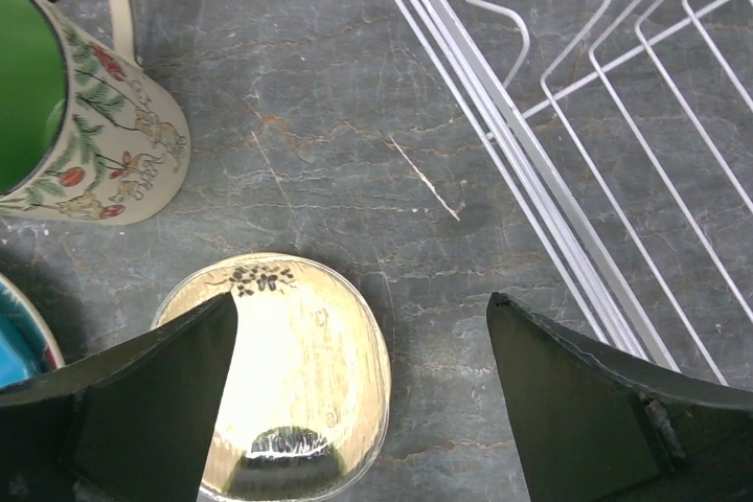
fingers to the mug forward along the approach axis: 7.6 cm.
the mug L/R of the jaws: Left.
